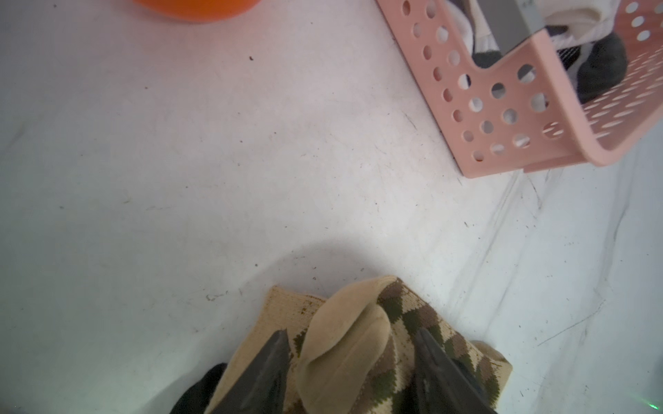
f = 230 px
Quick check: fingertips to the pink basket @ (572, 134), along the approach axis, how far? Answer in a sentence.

That'd be 1.8 inches.

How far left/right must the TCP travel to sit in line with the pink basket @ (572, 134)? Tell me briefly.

Probably 4.1 inches right.

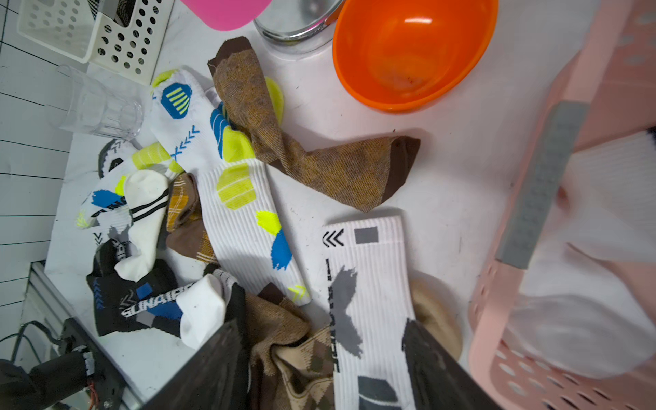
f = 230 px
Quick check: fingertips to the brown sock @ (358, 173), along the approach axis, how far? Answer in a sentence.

That'd be 5.4 inches.

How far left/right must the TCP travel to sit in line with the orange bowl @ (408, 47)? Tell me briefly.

Probably 3.1 inches right.

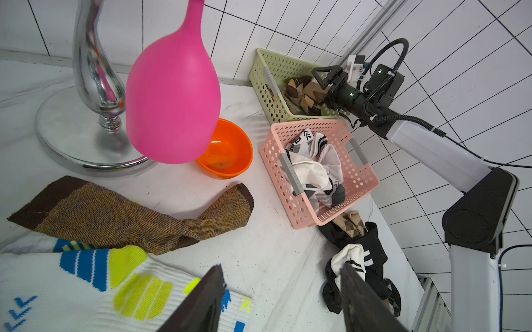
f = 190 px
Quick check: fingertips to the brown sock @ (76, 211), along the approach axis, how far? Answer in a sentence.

That'd be 3.9 inches.

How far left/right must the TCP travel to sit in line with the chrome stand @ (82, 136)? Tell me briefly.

Probably 10.2 inches left.

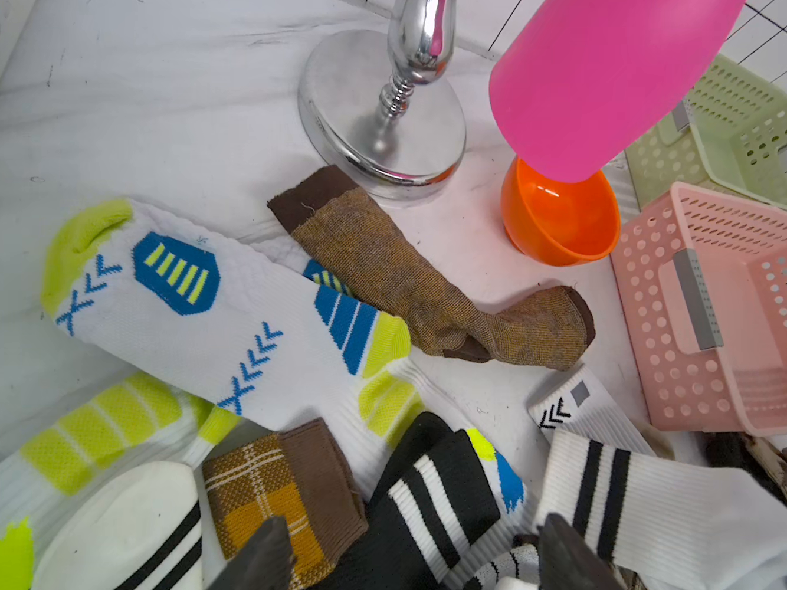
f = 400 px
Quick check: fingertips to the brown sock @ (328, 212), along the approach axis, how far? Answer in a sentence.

That'd be 7.4 inches.

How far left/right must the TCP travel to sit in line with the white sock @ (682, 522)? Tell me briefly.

Probably 6.7 inches right.

